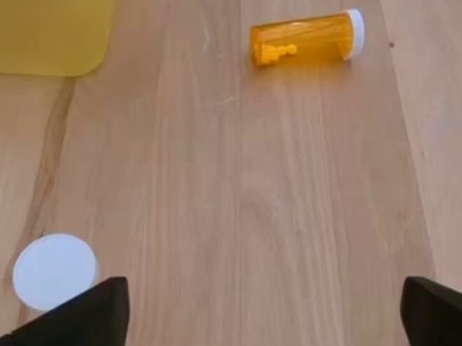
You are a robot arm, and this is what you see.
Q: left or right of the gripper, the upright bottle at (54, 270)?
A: left
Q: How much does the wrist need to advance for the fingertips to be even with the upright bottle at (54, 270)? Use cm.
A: 3.3 centimeters
